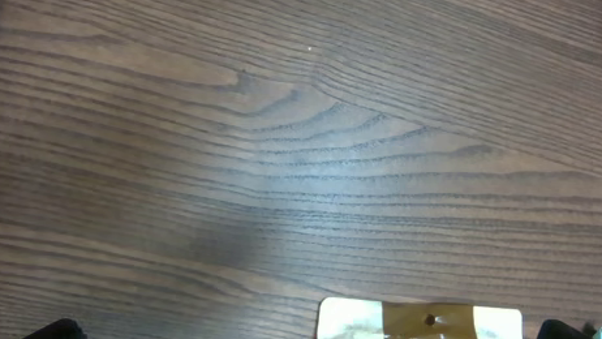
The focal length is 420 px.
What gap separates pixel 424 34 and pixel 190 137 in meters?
0.175

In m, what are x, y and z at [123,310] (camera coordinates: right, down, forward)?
(-0.108, 0.086, 0.252)

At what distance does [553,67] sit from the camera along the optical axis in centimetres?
32.1

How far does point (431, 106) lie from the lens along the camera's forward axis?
0.299m

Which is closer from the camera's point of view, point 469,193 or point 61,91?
point 61,91

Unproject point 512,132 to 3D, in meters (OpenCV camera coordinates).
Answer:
(0.156, -0.027, 0.312)

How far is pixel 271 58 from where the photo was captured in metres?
0.277

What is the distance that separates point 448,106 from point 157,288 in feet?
0.758

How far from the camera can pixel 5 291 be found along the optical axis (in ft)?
0.785

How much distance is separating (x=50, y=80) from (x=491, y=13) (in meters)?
0.298

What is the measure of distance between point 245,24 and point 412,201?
0.162 meters

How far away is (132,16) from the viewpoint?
26.1 cm

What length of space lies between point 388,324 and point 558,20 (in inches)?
10.20

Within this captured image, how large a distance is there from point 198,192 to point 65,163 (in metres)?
0.079

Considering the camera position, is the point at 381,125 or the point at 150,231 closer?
the point at 150,231

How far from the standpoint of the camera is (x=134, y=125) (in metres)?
0.258

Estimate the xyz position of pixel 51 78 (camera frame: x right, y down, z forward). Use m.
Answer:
(-0.146, -0.053, 0.250)

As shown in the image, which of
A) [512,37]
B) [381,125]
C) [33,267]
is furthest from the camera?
[512,37]

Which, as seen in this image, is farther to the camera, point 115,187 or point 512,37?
point 512,37

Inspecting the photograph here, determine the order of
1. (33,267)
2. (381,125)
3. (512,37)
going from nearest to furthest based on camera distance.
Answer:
(33,267) < (381,125) < (512,37)

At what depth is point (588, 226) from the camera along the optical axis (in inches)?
12.70

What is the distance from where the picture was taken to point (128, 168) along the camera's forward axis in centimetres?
25.7

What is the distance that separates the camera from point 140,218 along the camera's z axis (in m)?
0.257
